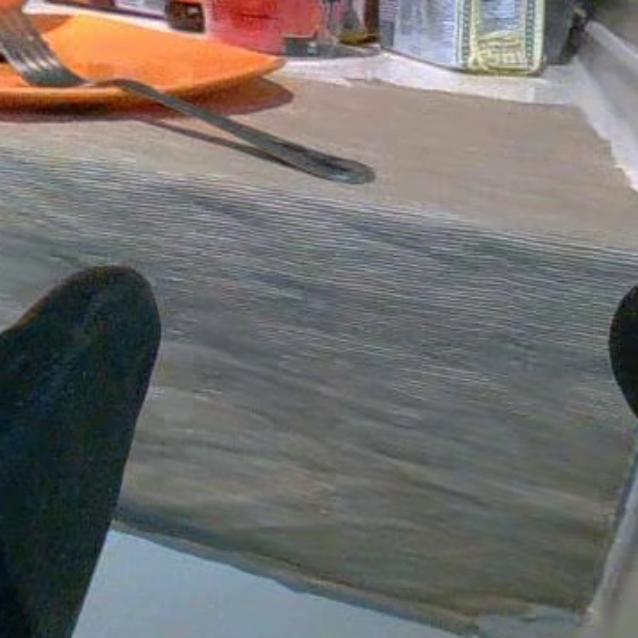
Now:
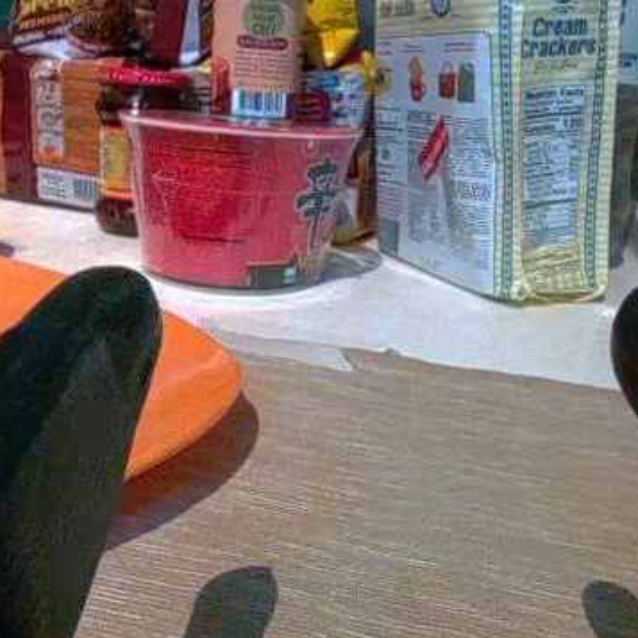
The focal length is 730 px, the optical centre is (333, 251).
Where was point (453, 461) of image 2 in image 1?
[402, 111]
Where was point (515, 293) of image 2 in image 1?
[471, 64]
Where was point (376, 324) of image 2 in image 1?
[370, 74]
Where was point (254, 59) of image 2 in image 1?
out of view
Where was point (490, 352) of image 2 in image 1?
[443, 87]
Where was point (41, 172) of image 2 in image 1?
out of view
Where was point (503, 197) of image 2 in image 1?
out of view
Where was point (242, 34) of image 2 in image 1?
out of view
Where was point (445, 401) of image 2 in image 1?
[406, 97]
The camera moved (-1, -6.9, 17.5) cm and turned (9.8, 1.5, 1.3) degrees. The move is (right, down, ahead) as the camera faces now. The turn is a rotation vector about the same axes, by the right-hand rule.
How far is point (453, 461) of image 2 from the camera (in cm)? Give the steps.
Same point in image 1: (402, 111)
Lens distortion: small
Corrected for the turn = (402, 111) rotated by (-9.8, -1.5, -1.3) degrees = (380, 236)
Disparity in y = 236 - 461 = -225 px
Pixels from centre = 236 - 251 = -15 px
Depth = (focal length * move down - pixels from centre * move ahead) / disparity = (730 * (-6.9) - (-15) * 17.5) / (-225) = (-5037 - (-262.5)) / (-225) = -4774.5 / (-225) = 21.2 cm
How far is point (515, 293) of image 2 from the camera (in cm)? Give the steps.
Same point in image 1: (471, 64)
Lens distortion: small
Corrected for the turn = (471, 64) rotated by (-9.8, -1.5, -1.3) degrees = (445, 190)
Disparity in y = 190 - 293 = -103 px
Pixels from centre = 190 - 251 = -61 px
Depth = (focal length * move down - pixels from centre * move ahead) / disparity = (730 * (-6.9) - (-61) * 17.5) / (-103) = (-5037 - (-1067.5)) / (-103) = -3969.5 / (-103) = 38.5 cm
